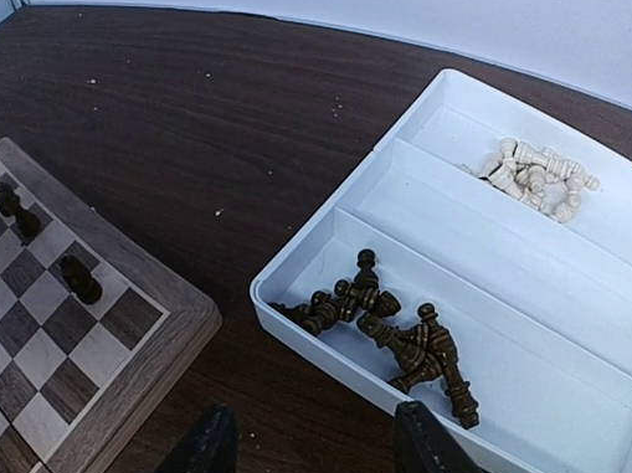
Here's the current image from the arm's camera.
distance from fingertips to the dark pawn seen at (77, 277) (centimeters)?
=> 18.1
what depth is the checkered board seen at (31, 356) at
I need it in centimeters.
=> 20.8
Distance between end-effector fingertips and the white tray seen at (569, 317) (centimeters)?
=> 23.7
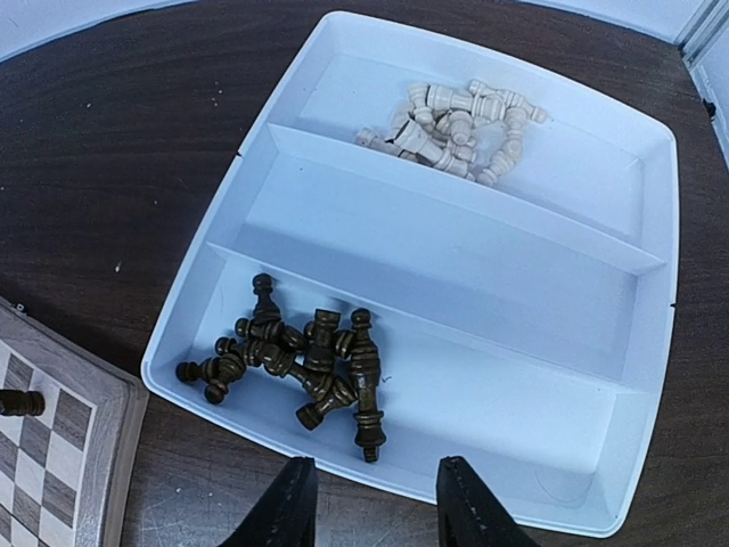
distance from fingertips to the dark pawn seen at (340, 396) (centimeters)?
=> 9.8
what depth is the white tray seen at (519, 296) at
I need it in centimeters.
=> 21.7
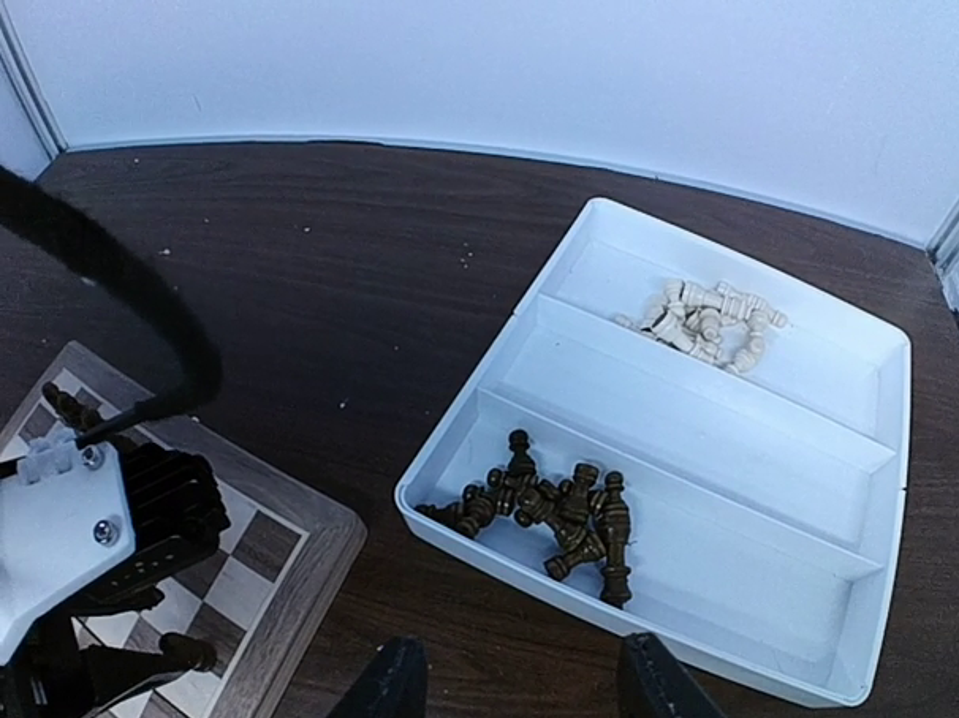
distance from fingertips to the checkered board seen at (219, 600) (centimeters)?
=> 21.7
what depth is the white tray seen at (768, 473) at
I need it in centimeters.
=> 30.7
